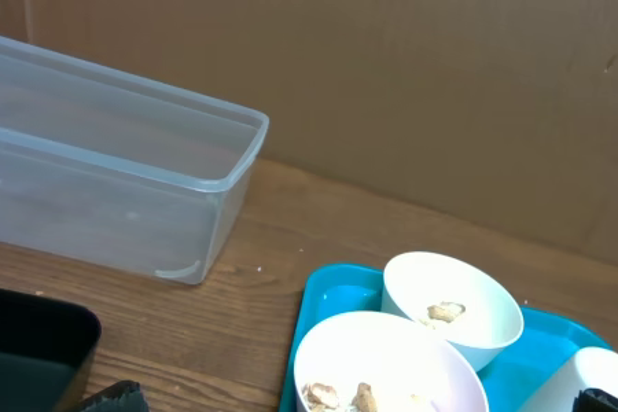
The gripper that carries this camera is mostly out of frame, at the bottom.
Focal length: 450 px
Operator: Is the tool tip left of the teal tray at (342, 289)?
Robot: nope
Operator: Going 20in along the direction the fingers point: short of the teal tray still?
Robot: nope
